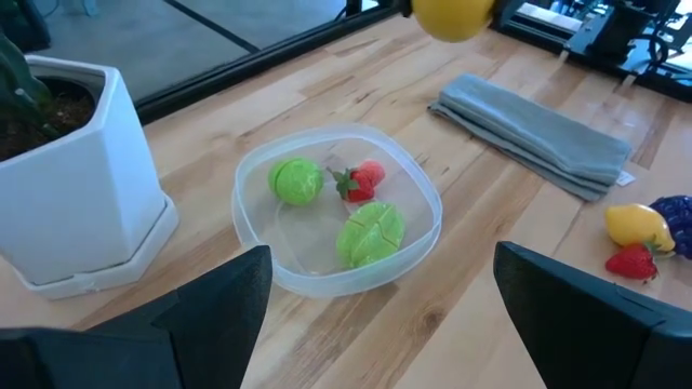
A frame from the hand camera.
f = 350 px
Operator: Compute the distance along the gripper's forward axis from the finger tips to the small yellow fruit at (635,225). Report lengths in mm. Leave out the unit.
Robot: 203
Operator: Compute the distance along the gripper's forward axis from the finger tips to the small red strawberry at (630,264). Report lengths in mm. Leave out the unit.
Robot: 181
Operator: Compute the distance along the gripper's forward axis from the finger tips to the white plant pot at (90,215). Report lengths in mm. Leave out the unit.
Robot: 124
